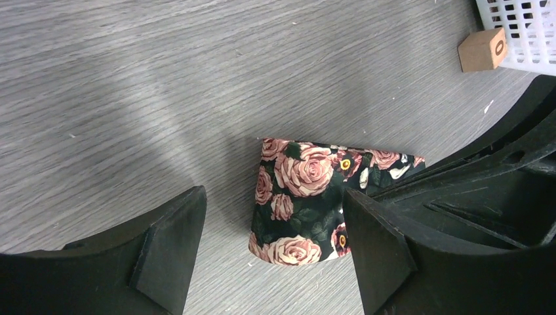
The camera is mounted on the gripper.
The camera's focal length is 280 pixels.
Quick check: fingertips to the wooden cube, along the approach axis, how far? 0.172 m
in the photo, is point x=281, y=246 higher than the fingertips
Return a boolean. false
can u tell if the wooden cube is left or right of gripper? right
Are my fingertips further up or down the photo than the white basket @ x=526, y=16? down
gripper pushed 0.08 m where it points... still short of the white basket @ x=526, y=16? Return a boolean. true
